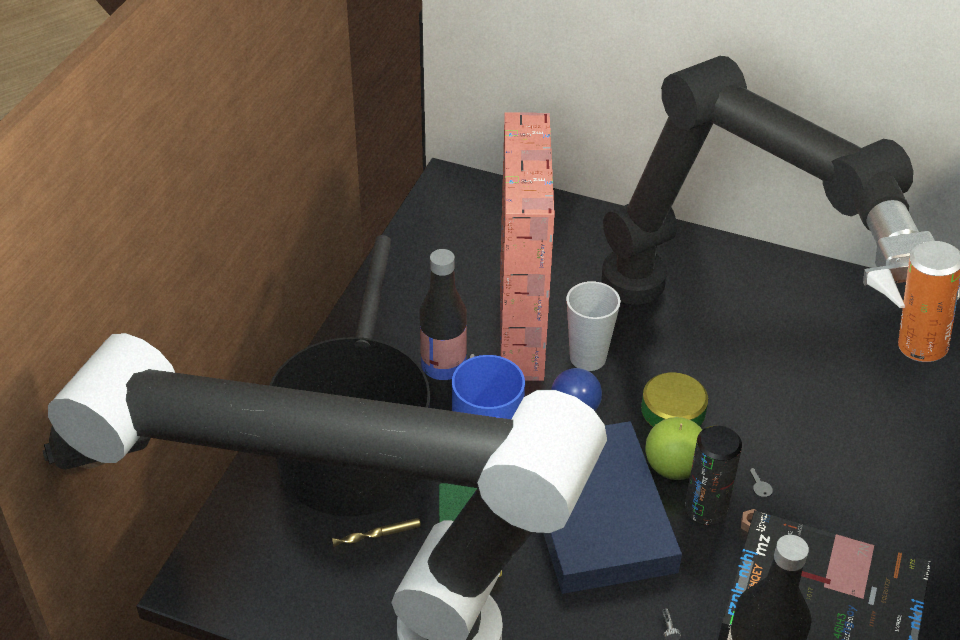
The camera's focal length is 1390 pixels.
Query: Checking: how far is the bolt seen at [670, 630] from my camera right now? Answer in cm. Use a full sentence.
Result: The bolt seen at [670, 630] has a depth from the camera of 158 cm.
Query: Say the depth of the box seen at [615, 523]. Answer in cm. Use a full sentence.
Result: As far as I can tell, the box seen at [615, 523] is 166 cm from the camera.
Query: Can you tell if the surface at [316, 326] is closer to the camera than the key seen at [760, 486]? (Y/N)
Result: N
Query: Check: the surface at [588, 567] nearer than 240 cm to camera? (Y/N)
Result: Y
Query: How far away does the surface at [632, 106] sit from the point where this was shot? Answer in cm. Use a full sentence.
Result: The depth of the surface at [632, 106] is 200 cm.
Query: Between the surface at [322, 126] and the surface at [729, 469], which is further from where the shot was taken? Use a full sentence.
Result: Of the surface at [729, 469] and the surface at [322, 126], the more distant from the viewpoint is the surface at [322, 126].
